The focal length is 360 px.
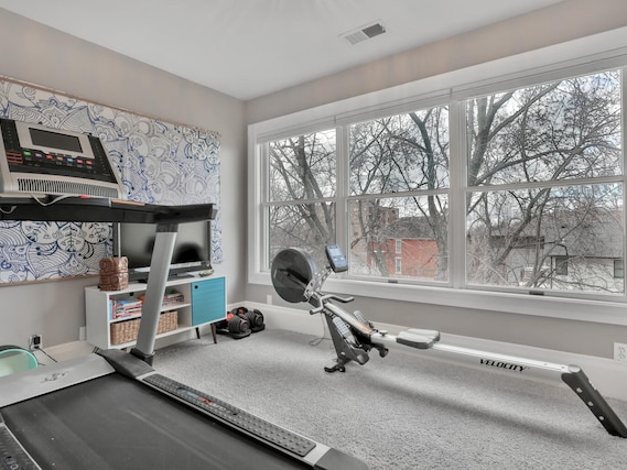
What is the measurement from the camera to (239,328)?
3.87 metres

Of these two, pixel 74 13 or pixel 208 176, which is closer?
pixel 74 13

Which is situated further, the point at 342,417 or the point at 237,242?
the point at 237,242

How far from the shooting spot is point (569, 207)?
2.75 meters

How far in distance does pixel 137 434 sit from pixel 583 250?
307 centimetres

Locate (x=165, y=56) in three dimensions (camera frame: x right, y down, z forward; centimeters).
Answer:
(-140, -170, 340)

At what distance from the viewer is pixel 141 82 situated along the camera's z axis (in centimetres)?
351

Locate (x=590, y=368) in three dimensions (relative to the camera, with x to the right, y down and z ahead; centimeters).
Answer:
(196, 94, 255)

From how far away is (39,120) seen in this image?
9.17 feet

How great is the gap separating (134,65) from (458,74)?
300 centimetres

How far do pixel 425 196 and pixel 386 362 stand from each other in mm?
1556

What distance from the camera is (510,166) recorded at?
2.97m

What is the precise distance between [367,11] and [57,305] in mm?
3420

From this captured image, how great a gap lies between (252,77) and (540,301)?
3.46 metres

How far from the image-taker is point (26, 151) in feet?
4.29

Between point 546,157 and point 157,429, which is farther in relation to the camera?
point 546,157

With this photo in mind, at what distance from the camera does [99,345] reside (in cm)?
291

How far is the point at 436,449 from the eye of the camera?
6.18 ft

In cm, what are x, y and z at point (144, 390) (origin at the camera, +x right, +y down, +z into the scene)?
(-83, 76, 176)

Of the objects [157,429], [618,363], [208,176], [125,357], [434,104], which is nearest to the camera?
[157,429]

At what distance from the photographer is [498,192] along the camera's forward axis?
119 inches

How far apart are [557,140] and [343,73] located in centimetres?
210

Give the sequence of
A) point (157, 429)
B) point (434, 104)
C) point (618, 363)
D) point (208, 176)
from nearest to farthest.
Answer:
1. point (157, 429)
2. point (618, 363)
3. point (434, 104)
4. point (208, 176)
